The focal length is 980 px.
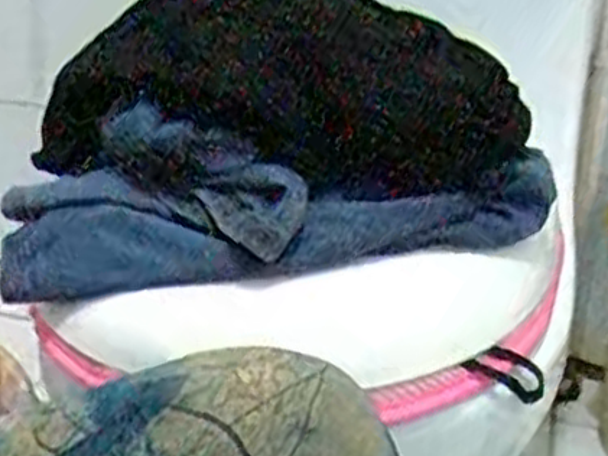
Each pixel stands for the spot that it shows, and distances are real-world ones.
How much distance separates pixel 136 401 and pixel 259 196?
175 mm

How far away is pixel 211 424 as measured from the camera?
1.216ft

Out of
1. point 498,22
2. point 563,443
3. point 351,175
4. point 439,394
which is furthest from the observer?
point 563,443

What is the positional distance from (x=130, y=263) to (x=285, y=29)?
0.546 ft

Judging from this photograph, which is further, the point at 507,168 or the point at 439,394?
the point at 507,168

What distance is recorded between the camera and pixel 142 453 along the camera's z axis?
36.7 centimetres

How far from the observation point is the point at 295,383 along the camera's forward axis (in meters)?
0.391

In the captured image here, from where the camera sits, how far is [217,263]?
0.512 meters

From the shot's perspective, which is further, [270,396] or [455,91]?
[455,91]

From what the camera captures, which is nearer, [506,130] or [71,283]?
[71,283]

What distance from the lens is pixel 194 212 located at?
0.533 m

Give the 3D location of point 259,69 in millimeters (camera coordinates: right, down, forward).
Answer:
(-26, -91, 561)

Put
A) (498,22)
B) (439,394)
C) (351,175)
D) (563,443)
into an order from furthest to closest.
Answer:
(563,443), (498,22), (351,175), (439,394)

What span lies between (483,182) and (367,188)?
6.8 centimetres

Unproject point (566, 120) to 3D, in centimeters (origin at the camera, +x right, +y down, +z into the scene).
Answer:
(23.3, -9.6, 88.3)

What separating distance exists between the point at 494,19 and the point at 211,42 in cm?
42.9

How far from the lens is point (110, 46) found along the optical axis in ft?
1.883

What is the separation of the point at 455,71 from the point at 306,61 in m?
0.088

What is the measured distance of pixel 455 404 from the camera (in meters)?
0.500

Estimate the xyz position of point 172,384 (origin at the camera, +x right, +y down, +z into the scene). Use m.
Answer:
(-0.052, 0.062, 0.386)

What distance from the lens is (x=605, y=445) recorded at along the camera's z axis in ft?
3.608

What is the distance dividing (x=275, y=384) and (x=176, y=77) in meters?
0.236

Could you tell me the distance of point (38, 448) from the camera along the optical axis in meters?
0.373
